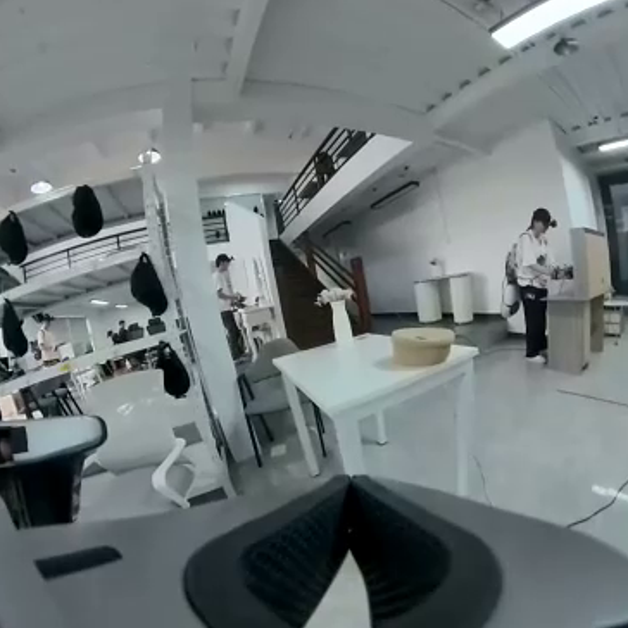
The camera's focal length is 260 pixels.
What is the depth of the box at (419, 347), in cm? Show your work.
True size ≈ 18.9 cm
Edge pixels: (392, 347), (451, 347)
Size in pixels = 451 − 392 = 59 px
Depth = focal length × true size / size in pixels = 260 × 18.9 / 59 = 83.3 cm
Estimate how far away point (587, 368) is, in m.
1.998
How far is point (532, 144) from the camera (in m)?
2.246
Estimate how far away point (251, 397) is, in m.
1.757
